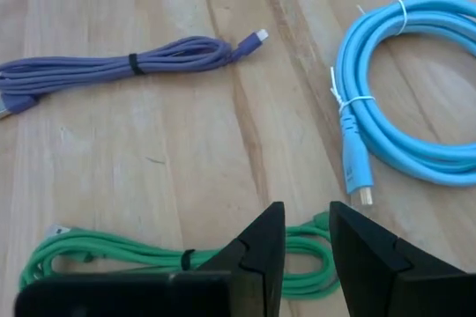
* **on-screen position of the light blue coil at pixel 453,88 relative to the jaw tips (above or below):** Above.
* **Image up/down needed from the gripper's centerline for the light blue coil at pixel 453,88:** Up.
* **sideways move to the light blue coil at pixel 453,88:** 0.111 metres to the right.
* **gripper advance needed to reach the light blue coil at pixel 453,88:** 0.106 metres.
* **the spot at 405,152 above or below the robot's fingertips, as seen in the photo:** Above.
